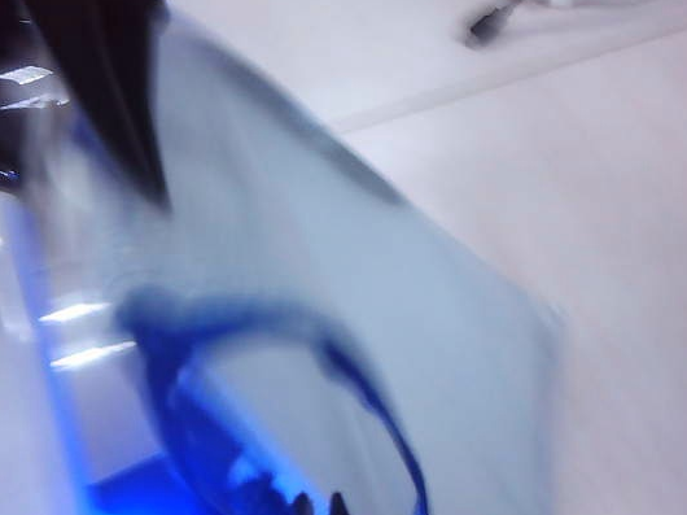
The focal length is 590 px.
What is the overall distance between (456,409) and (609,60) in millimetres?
339

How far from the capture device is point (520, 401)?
0.387m

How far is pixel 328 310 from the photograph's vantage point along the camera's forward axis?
1.389ft

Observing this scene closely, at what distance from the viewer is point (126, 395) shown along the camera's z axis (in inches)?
16.05

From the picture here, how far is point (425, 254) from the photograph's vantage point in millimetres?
440

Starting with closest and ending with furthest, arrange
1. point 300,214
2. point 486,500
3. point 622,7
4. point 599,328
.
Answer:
point 486,500 → point 599,328 → point 300,214 → point 622,7

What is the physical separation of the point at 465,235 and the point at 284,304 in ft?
0.479

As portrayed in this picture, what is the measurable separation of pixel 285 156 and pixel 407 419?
0.231m

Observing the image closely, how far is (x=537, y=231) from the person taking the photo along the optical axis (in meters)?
0.442

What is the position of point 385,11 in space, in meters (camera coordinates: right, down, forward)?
(0.039, -0.227, 0.551)

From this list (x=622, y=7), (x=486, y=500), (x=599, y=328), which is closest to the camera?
(x=486, y=500)

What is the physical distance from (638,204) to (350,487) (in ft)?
0.988

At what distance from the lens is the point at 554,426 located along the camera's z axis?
0.379 metres

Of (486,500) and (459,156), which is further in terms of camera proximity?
(459,156)

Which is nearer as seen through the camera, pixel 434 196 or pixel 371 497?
pixel 371 497

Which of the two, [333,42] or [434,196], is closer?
[434,196]

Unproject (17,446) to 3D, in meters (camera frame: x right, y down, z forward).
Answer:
(-0.212, 0.124, 0.396)

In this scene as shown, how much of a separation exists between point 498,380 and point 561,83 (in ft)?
0.886

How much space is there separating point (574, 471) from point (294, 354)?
0.652 feet

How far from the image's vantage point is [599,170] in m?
0.463

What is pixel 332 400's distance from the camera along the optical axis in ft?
1.298

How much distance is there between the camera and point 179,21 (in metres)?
0.558

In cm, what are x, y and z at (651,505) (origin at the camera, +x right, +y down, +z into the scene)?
(19.1, 15.4, 35.4)
